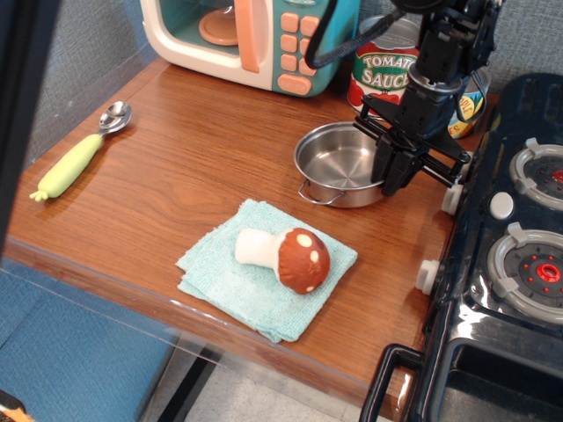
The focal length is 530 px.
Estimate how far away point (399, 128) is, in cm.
42.7
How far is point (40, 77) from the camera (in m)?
0.142
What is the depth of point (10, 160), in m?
0.147
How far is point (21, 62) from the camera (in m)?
0.136
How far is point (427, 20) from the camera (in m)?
0.384
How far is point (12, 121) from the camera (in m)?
0.142
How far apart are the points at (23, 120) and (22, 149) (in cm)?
0.9
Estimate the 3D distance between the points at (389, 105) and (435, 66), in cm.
6.8
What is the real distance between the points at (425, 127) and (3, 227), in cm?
32.9
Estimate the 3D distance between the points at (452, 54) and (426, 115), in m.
0.050
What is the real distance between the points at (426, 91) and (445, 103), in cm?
2.9
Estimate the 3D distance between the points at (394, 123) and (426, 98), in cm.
3.7
